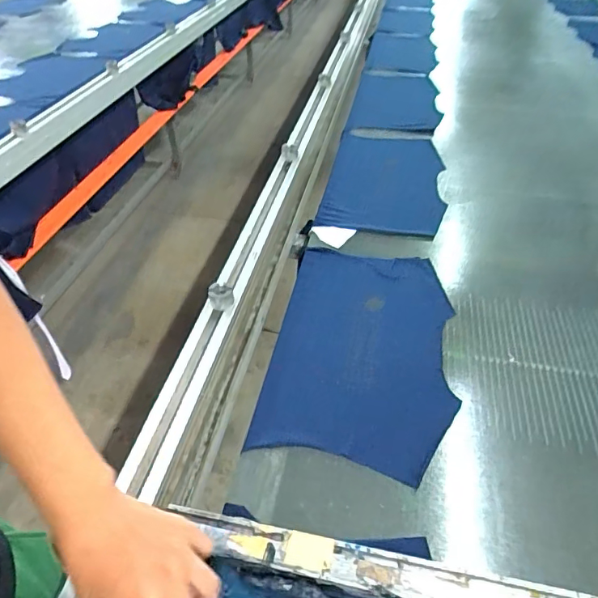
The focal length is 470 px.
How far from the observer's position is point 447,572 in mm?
466

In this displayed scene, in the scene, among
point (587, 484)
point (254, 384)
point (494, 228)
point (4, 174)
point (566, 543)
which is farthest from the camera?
point (254, 384)

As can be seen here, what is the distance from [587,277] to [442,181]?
15.67 inches

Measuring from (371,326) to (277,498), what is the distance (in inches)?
12.23

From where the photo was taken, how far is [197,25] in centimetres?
219.0

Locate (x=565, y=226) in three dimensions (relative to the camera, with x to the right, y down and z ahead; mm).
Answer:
(520, -141, 918)

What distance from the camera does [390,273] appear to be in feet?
2.773

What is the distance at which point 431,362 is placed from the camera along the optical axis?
0.698 metres

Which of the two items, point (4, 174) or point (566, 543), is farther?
point (4, 174)

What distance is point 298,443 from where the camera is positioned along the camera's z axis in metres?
0.598

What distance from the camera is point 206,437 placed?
1.996 ft

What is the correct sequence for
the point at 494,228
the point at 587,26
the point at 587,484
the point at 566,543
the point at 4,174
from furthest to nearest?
the point at 587,26, the point at 4,174, the point at 494,228, the point at 587,484, the point at 566,543

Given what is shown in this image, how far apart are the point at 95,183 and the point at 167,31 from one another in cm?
79.7

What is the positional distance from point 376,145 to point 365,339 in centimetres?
73.1

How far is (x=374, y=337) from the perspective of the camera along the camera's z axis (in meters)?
0.737

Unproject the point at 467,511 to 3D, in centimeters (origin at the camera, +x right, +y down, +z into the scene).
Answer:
(19.2, 24.3, 53.7)

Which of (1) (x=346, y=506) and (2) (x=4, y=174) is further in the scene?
(2) (x=4, y=174)

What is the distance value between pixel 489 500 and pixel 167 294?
6.090 feet

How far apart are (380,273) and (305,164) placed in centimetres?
44.6

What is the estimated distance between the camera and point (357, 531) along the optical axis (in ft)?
1.693

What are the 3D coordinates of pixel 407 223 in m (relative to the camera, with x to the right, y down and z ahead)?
(0.218, -0.151, 0.944)

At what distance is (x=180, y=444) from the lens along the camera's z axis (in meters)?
0.588

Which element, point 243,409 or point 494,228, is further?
point 243,409
